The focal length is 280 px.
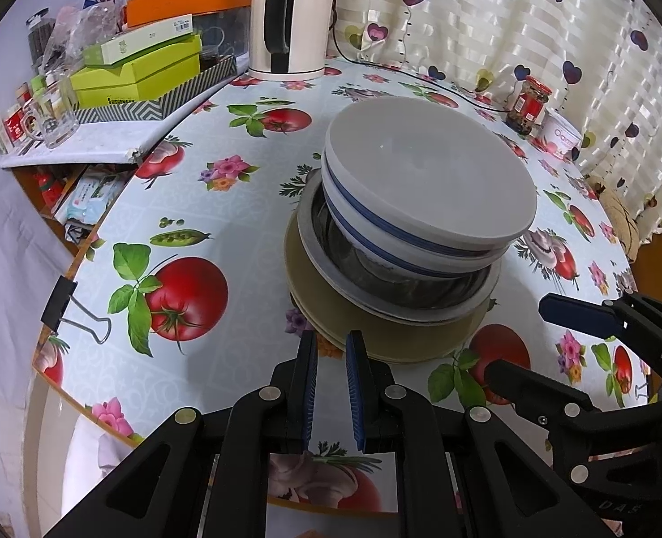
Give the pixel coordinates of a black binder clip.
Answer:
(61, 310)

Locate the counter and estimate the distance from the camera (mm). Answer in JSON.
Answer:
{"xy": [249, 220], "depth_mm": 218}

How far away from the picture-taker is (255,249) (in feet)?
0.67

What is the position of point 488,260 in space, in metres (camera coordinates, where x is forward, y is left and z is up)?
(0.105, -0.068, 0.004)

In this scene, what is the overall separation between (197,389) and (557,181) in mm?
594

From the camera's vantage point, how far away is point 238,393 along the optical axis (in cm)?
14.8

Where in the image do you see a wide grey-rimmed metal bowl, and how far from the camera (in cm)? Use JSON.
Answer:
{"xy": [402, 301], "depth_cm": 13.5}

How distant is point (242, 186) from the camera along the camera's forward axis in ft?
0.78

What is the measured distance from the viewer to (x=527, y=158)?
0.38m

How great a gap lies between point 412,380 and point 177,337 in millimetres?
159

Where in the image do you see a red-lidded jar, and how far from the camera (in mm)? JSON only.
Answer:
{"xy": [528, 104], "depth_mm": 381}

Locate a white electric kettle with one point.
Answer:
(285, 32)

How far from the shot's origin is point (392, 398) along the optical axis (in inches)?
2.94

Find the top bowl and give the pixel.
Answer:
(429, 166)

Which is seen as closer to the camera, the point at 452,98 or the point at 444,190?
the point at 444,190

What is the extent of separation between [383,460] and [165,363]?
152 mm

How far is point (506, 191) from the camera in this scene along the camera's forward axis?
107mm

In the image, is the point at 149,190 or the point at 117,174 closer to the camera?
the point at 149,190

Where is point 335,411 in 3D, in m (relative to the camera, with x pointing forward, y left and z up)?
(0.150, -0.003, -0.086)

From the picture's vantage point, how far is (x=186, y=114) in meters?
0.34

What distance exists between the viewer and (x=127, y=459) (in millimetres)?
43

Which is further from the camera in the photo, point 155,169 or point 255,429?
point 155,169

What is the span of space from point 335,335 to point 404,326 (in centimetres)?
3.9
